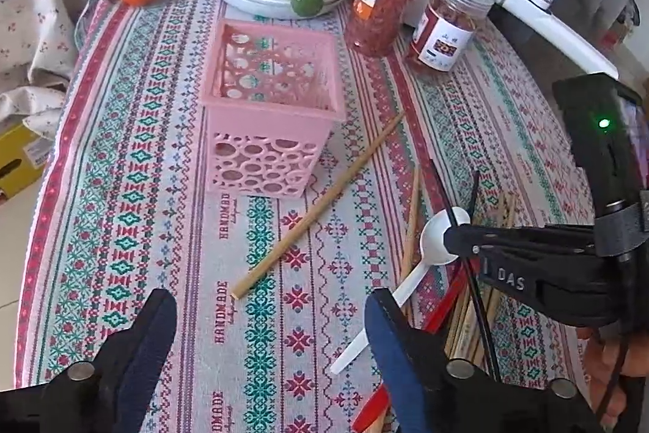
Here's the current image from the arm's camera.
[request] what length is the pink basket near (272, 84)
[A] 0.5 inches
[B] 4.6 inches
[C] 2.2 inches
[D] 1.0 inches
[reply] B
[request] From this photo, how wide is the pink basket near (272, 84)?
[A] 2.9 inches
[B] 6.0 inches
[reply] A
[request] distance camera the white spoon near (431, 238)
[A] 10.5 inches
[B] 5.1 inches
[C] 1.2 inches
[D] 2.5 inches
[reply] A
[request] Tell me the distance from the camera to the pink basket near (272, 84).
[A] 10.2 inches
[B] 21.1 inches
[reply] A
